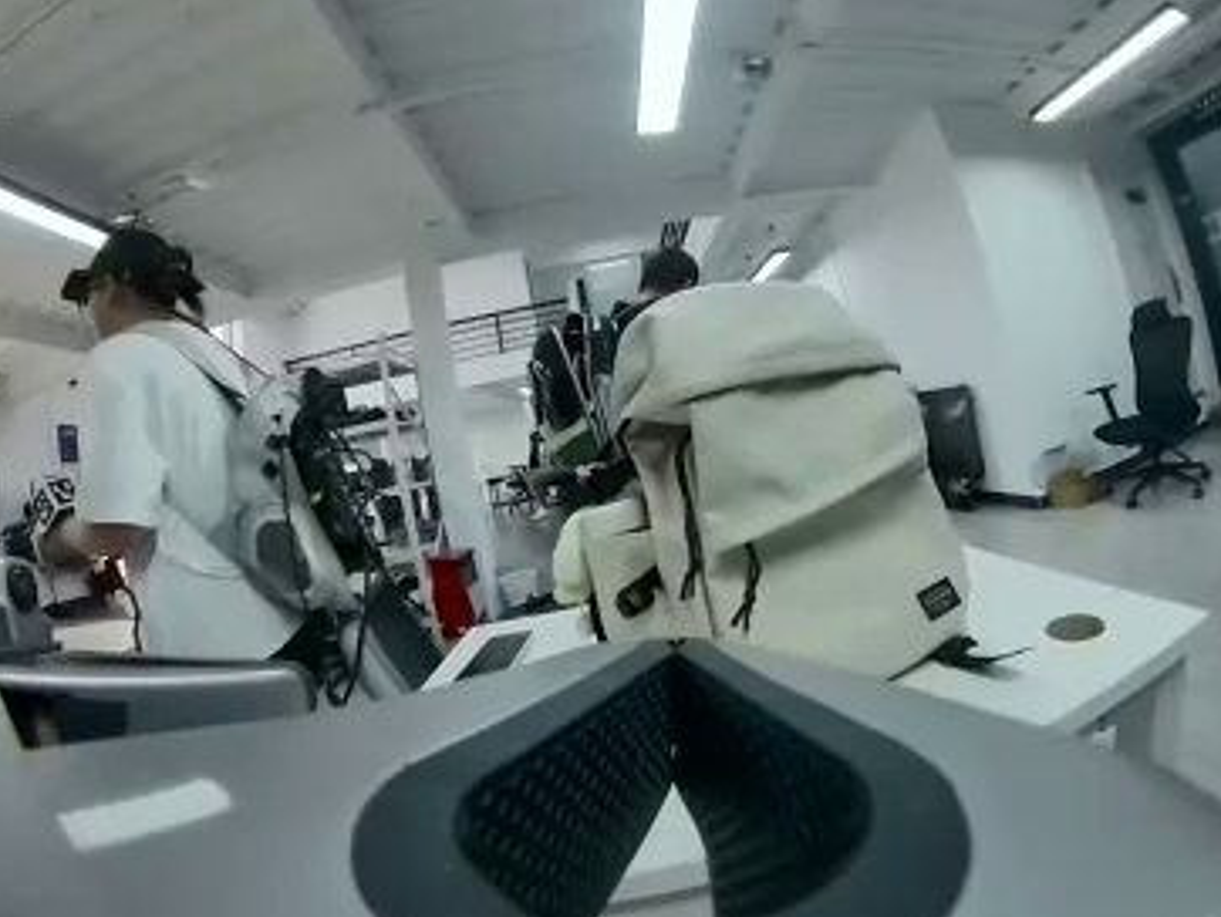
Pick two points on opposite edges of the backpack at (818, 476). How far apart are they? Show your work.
Real span ≈ 31.6 cm
Edge pixels: (627, 451), (935, 492)
Span in pixels = √((935 - 627)² + (492 - 451)²) = 311 px
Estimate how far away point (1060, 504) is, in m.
2.60
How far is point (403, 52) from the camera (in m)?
1.83
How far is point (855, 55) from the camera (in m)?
2.53
